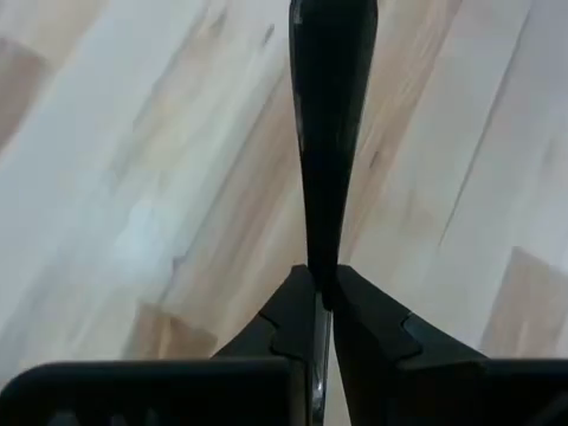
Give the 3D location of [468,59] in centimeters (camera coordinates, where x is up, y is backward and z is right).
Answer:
(9.4, -23.4, 11.3)

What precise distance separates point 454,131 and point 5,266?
9.65 inches

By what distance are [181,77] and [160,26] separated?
31mm

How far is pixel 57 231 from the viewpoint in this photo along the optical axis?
18.1 cm

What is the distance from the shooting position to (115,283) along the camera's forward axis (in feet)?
0.596

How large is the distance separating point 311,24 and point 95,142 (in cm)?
14.5

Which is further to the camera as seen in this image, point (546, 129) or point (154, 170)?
point (546, 129)

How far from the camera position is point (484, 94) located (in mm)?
232

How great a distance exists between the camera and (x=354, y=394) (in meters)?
0.076

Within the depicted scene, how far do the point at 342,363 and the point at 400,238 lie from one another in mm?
135

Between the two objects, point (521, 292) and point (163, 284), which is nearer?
point (163, 284)

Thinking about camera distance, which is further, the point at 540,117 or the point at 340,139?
the point at 540,117

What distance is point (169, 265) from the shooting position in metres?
0.187

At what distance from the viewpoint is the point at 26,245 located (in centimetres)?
17.8

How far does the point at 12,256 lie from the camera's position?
0.176 metres

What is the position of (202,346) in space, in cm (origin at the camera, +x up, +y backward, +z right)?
(-6.4, -18.4, -3.9)

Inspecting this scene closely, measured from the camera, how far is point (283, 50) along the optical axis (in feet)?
0.704

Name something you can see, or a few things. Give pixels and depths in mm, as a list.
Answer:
- spoon (328, 107): 88 mm
